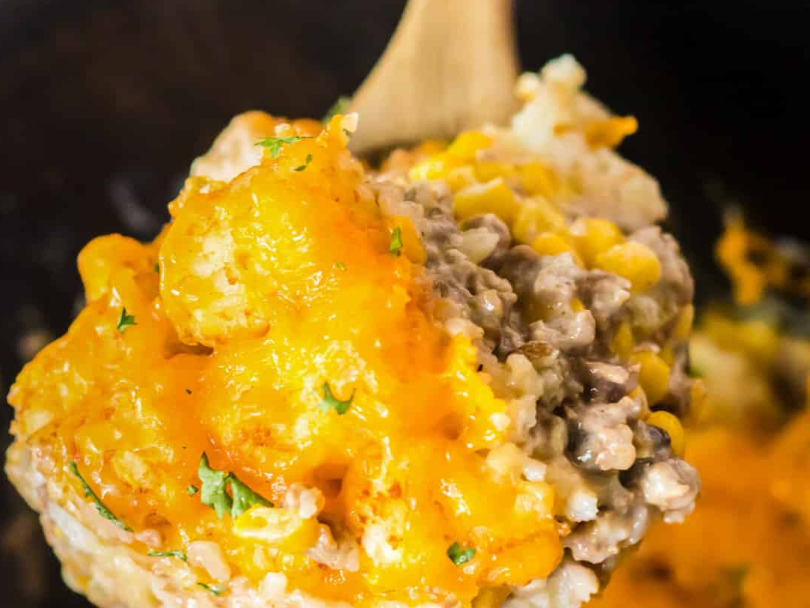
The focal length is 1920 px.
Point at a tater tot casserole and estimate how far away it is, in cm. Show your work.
Pixel: (369, 398)
Edge pixels: (51, 543), (681, 257)
Span in pixels = √((681 − 51)² + (543 − 257)²) = 692 px
Real span ≈ 8.7 cm
Distance from the camera = focal length × real span ÷ span in pixels = 1920 × 8.7 ÷ 692 = 24.1 cm
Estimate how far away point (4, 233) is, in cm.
34.1
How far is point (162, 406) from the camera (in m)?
0.240
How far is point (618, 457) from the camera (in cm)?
24.1
